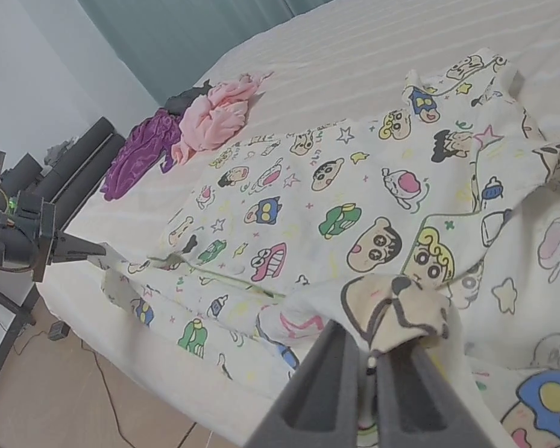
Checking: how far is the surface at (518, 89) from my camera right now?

approx. 25.1 centimetres

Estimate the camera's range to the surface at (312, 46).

approx. 78.8 centimetres

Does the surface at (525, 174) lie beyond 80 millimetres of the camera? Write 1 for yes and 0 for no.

1

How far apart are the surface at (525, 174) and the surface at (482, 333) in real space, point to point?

approx. 10.9 centimetres

